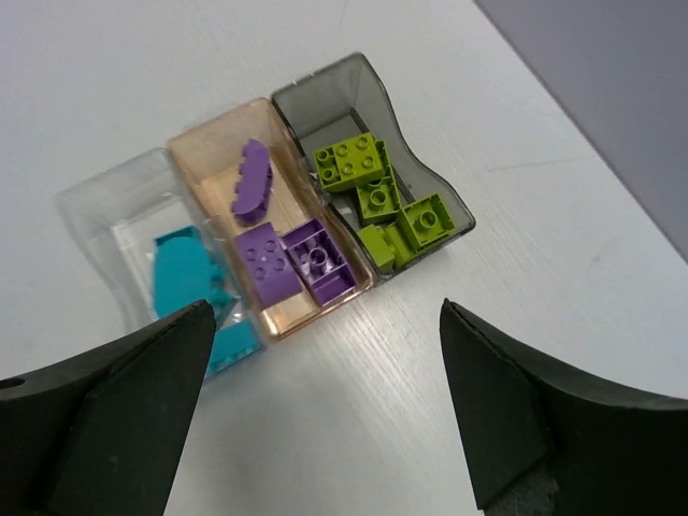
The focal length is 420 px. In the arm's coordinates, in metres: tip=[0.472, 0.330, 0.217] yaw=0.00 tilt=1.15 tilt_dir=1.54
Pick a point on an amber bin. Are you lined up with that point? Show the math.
Amber bin: at (212, 161)
Where the gripper would land if lowered vertically: (318, 347)
Gap right in the picture ≈ -0.089 m
Gap up in the picture ≈ 0.143 m
Picture right, in the arm's axes = (cos(yaw), sin(yaw)) = (cos(0.00), sin(0.00)) = (1.000, 0.000)
Picture up, in the arm's axes = (-sin(yaw), cos(yaw)) = (0.000, 1.000)
Move = gap right × picture right + gap up × picture up = -0.089 × (1.000, 0.000) + 0.143 × (0.000, 1.000) = (-0.089, 0.143) m
Goal = tip + move = (0.472, 0.330) + (-0.089, 0.143) = (0.383, 0.473) m
Distance to move = √((-0.089)² + 0.143²) = 0.168 m
Lined up (within 0.02 m)? 0.168 ≥ 0.02, so no
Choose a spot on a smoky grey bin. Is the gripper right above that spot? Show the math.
Smoky grey bin: at (385, 127)
Where the gripper would land if lowered vertically: (318, 347)
Gap right in the picture ≈ 0.049 m
Gap up in the picture ≈ 0.173 m
Picture right, in the arm's axes = (cos(yaw), sin(yaw)) = (cos(0.00), sin(0.00)) = (1.000, 0.000)
Picture up, in the arm's axes = (-sin(yaw), cos(yaw)) = (0.000, 1.000)
Move = gap right × picture right + gap up × picture up = 0.049 × (1.000, 0.000) + 0.173 × (0.000, 1.000) = (0.049, 0.173) m
Goal = tip + move = (0.472, 0.330) + (0.049, 0.173) = (0.521, 0.503) m
Distance to move = √(0.049² + 0.173²) = 0.180 m
Lined up (within 0.02 m)? 0.180 ≥ 0.02, so no
